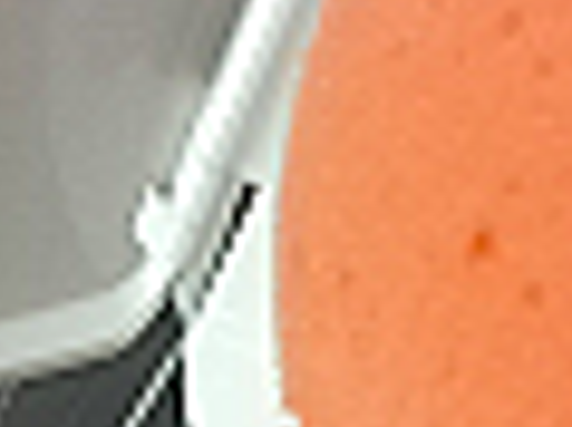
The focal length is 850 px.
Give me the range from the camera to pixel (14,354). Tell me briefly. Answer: Pixel (14,354) sits about 11.7in away.
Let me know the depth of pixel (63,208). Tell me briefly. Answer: About 11.6in.
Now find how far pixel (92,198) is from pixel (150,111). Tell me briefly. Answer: About 1.4in.
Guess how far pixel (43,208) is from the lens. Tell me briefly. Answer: Its depth is about 11.5in.
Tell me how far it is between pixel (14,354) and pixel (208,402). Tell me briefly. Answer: Roughly 2.5in.
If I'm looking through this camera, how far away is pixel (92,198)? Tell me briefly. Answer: 11.6in or so.
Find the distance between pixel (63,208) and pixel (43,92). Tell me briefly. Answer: Around 1.5in, point to point.
